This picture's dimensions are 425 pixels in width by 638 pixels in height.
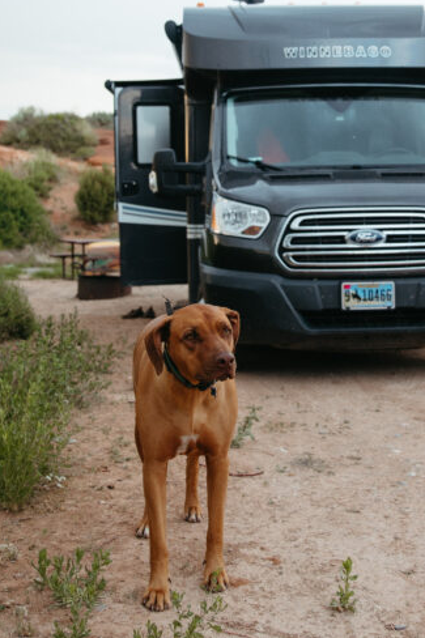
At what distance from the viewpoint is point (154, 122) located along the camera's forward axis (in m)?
9.97

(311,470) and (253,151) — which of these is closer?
(311,470)

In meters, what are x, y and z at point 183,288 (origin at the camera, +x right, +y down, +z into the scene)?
(-0.46, -0.52, 16.33)

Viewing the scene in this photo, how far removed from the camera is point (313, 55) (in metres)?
8.20

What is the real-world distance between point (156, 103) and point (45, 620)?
270 inches

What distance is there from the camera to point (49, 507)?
4937 mm

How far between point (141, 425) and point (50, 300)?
1018 centimetres

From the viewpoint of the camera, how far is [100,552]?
3.96 metres

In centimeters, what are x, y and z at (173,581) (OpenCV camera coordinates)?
(-14, 100, 408)

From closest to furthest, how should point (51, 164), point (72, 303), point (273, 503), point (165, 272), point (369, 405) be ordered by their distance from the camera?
point (273, 503), point (369, 405), point (165, 272), point (72, 303), point (51, 164)

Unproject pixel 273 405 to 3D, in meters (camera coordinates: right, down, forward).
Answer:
(0.44, 0.59, 7.10)

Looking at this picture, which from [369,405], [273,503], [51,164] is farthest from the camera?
[51,164]

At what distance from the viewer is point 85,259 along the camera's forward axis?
13878 millimetres

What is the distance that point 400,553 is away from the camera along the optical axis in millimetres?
4368

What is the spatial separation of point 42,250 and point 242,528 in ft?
54.0

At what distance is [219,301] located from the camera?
303 inches

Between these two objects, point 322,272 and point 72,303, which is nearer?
point 322,272

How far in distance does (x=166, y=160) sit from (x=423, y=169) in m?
2.18

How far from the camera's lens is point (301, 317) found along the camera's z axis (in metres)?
7.46

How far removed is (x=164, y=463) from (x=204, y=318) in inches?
23.5

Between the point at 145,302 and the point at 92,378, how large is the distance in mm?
6330

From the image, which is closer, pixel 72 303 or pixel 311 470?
pixel 311 470

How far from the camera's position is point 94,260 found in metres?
13.8
